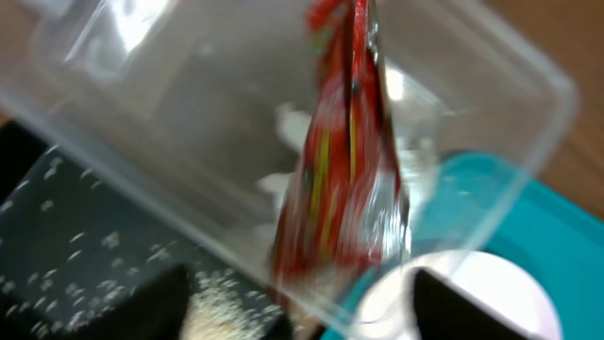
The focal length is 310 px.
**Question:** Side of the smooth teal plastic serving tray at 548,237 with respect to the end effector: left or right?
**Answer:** Right

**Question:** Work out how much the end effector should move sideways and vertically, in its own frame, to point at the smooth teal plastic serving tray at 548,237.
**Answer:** Right 23 cm; down 11 cm

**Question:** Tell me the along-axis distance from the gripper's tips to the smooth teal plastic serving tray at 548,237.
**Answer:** 16 cm

